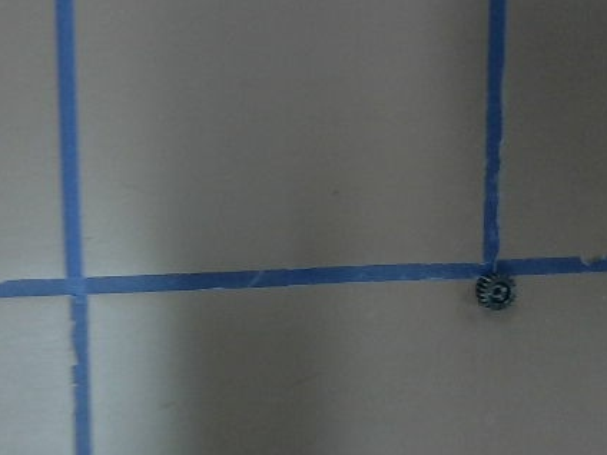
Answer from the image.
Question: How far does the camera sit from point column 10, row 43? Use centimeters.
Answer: 36.6cm.

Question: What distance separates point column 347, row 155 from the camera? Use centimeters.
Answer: 39.4cm.

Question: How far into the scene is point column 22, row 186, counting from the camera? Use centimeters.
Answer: 37.4cm.

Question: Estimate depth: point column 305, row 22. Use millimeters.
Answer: 384mm.

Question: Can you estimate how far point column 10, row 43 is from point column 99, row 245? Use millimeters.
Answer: 121mm.

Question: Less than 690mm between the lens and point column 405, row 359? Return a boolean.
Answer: True

